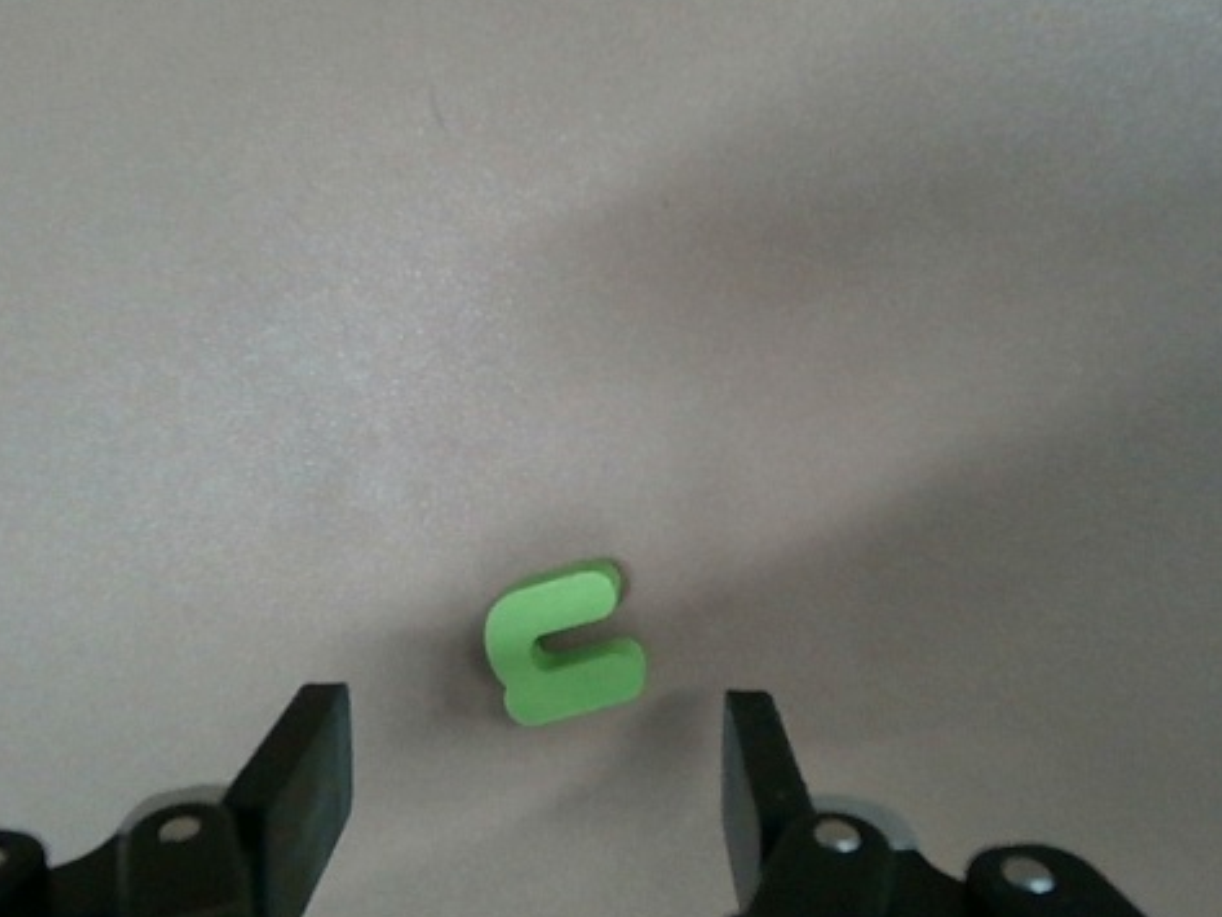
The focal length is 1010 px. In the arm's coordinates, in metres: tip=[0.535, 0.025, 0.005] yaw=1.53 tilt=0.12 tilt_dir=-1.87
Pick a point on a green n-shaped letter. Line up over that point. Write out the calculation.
Green n-shaped letter: pixel (551, 685)
Going straight down, the gripper lands at: (545, 737)
Offset right in the image ≈ 0.003 m
Offset up in the image ≈ 0.012 m
Image right, in the arm's axes = (cos(yaw), sin(yaw)) = (cos(1.53), sin(1.53)) = (0.041, 0.999)
Image up, in the arm's axes = (-sin(yaw), cos(yaw)) = (-0.999, 0.041)
Move = offset right × image right + offset up × image up = 0.003 × (0.041, 0.999) + 0.012 × (-0.999, 0.041) = (-0.012, 0.003) m
Goal = tip + move = (0.535, 0.025) + (-0.012, 0.003) = (0.523, 0.028) m
Length of the move = √((-0.012)² + 0.003²) = 0.012 m
Already lined up (within 0.02 m)? 0.012 < 0.02, so yes
